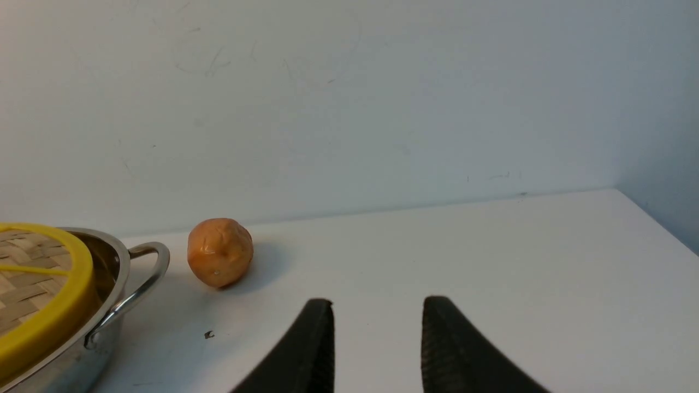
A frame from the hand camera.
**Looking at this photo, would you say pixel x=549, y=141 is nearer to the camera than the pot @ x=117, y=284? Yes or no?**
no

